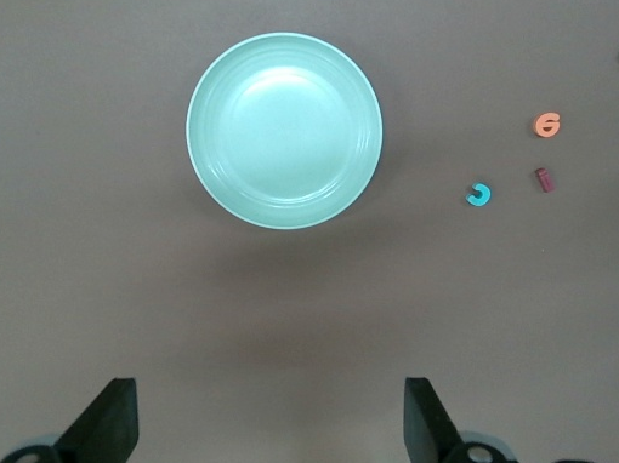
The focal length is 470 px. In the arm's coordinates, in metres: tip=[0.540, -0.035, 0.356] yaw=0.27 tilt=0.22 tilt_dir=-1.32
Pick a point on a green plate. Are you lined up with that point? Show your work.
Green plate: at (285, 115)
Where the gripper would land: (291, 169)
Gap right in the image ~ -0.005 m
Gap up in the image ~ 0.056 m
Image right, in the arm's axes = (cos(yaw), sin(yaw)) = (cos(0.27), sin(0.27)) = (0.964, 0.267)
Image up, in the arm's axes = (-sin(yaw), cos(yaw)) = (-0.267, 0.964)
Move = gap right * image right + gap up * image up = -0.005 * (0.964, 0.267) + 0.056 * (-0.267, 0.964) = (-0.020, 0.053) m
New position = tip + move = (0.540, -0.035) + (-0.020, 0.053) = (0.520, 0.018) m
Distance to move = sqrt((-0.020)**2 + 0.053**2) = 0.057 m
Lined up (within 0.02 m)? 0.057 >= 0.02, so no
